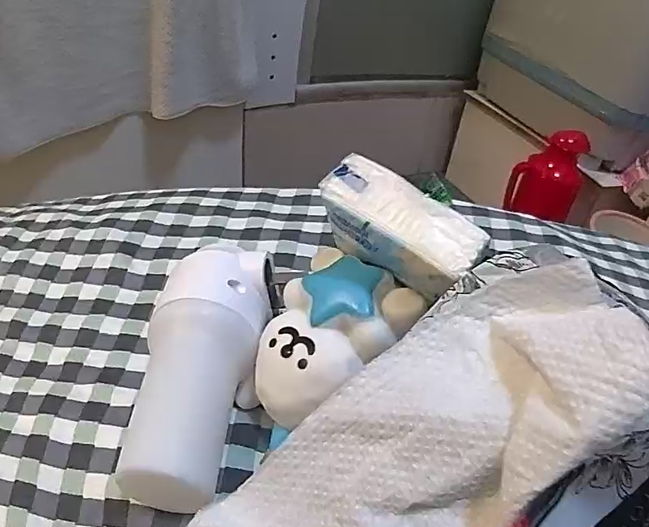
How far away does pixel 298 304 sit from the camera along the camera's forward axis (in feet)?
0.562

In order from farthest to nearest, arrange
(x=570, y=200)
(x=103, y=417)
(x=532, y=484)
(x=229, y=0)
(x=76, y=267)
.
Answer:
(x=570, y=200) → (x=229, y=0) → (x=76, y=267) → (x=103, y=417) → (x=532, y=484)

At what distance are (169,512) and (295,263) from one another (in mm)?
131

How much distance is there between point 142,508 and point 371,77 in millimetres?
1173

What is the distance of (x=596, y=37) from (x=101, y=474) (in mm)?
1068

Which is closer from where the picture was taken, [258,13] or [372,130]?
[258,13]

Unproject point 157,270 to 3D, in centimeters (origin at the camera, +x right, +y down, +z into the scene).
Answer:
(-8.1, 0.0, 23.4)

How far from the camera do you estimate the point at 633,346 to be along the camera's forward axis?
0.246 feet

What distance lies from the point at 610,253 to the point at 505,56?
97.5 centimetres

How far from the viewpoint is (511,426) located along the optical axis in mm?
76

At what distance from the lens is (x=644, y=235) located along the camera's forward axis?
35.41 inches

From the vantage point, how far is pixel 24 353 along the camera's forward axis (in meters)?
0.193

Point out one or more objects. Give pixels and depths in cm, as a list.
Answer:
- blue star [345, 290]: 16.2 cm
- floral tissue pack [425, 489]: 7.4 cm
- white bottle [181, 393]: 14.8 cm
- small tissue packet [400, 221]: 14.6 cm

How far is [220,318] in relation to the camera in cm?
16.8

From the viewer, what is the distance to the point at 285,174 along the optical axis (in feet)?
4.007

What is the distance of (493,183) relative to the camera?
1.230 metres

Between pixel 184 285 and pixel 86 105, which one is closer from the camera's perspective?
pixel 184 285

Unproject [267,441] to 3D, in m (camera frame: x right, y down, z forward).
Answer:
(-0.021, 0.061, 0.167)
